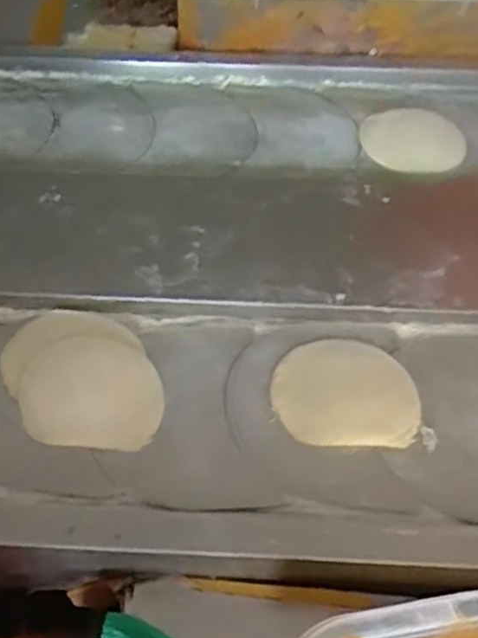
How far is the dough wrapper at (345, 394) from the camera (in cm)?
48.2
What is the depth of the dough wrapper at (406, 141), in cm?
64.4
